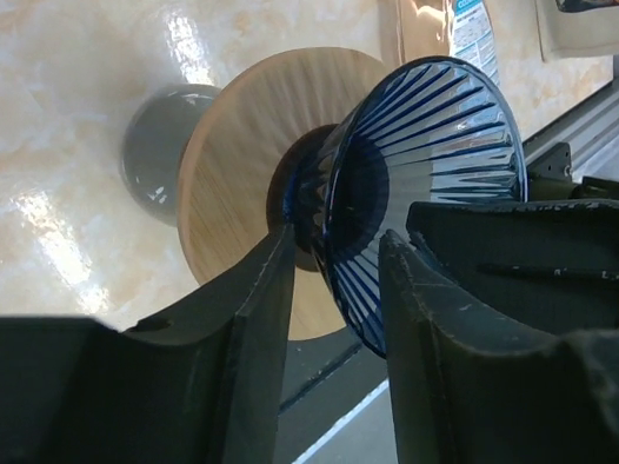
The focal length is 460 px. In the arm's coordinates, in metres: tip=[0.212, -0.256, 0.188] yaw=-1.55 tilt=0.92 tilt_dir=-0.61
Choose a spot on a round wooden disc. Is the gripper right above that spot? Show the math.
Round wooden disc: at (248, 170)
Spot straight below the gripper: (285, 222)
Error right in the image ~ -0.014 m
Error up in the image ~ 0.021 m
Image right, in the arm's axes = (cos(yaw), sin(yaw)) = (cos(-1.55), sin(-1.55)) = (0.021, -1.000)
Image up, in the arm's axes = (-sin(yaw), cos(yaw)) = (1.000, 0.021)
Move = error right * image right + error up * image up = -0.014 * (0.021, -1.000) + 0.021 * (1.000, 0.021) = (0.021, 0.014) m
Target = tip + move = (0.212, -0.256) + (0.021, 0.014) = (0.233, -0.242) m
Distance to move = sqrt(0.021**2 + 0.014**2) = 0.025 m
Lined up (within 0.02 m)? 0.025 >= 0.02, so no
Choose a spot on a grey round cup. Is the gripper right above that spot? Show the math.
Grey round cup: at (161, 151)
Spot straight below the gripper: (285, 222)
Error right in the image ~ -0.002 m
Error up in the image ~ 0.016 m
Image right, in the arm's axes = (cos(yaw), sin(yaw)) = (cos(-1.55), sin(-1.55)) = (0.021, -1.000)
Image up, in the arm's axes = (-sin(yaw), cos(yaw)) = (1.000, 0.021)
Move = error right * image right + error up * image up = -0.002 * (0.021, -1.000) + 0.016 * (1.000, 0.021) = (0.016, 0.002) m
Target = tip + move = (0.212, -0.256) + (0.016, 0.002) = (0.228, -0.254) m
Distance to move = sqrt(0.016**2 + 0.002**2) = 0.016 m
Lined up (within 0.02 m)? 0.016 < 0.02, so yes
